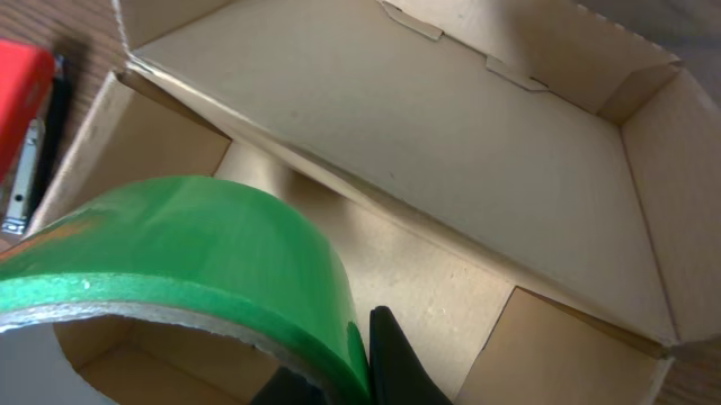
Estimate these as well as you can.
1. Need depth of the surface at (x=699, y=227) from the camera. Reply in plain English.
Looking through the camera, the surface at (x=699, y=227) is about 12 cm away.
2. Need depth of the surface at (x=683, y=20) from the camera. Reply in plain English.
Looking through the camera, the surface at (x=683, y=20) is about 21 cm away.
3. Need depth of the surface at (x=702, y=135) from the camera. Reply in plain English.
Looking through the camera, the surface at (x=702, y=135) is about 14 cm away.
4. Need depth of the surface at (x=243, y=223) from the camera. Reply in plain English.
Looking through the camera, the surface at (x=243, y=223) is about 8 cm away.
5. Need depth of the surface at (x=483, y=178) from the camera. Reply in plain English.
Looking through the camera, the surface at (x=483, y=178) is about 13 cm away.
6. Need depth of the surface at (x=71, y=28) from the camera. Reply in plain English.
Looking through the camera, the surface at (x=71, y=28) is about 21 cm away.
